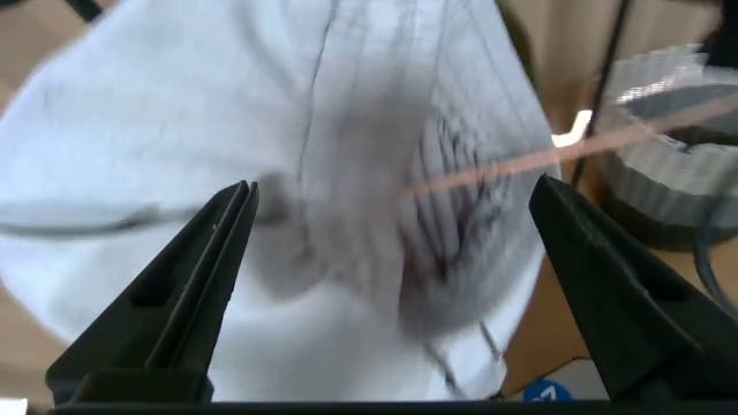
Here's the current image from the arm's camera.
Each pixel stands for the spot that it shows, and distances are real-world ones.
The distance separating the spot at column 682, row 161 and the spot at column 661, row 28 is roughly 42.1 cm.
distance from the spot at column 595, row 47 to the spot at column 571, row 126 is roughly 29.6 cm
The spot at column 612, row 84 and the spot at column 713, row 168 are 29.5 cm apart.
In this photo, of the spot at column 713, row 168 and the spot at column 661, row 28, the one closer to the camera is the spot at column 713, row 168.
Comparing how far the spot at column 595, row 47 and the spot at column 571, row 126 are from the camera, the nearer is the spot at column 595, row 47.
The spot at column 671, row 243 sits 98.8 cm from the camera.
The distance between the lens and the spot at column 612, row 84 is 91.3 cm.
